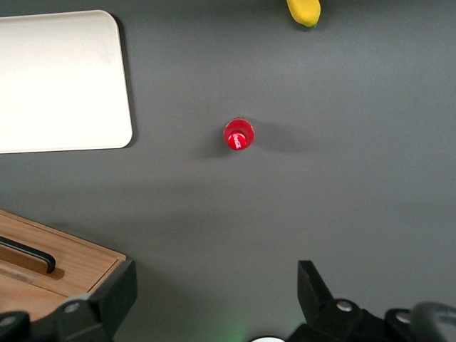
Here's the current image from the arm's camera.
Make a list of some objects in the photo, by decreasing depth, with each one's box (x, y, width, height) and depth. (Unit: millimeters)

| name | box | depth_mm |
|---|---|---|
| wooden drawer box | [0, 210, 126, 111] | 571 |
| white tray | [0, 11, 132, 142] | 561 |
| red bottle | [224, 118, 30, 32] | 416 |

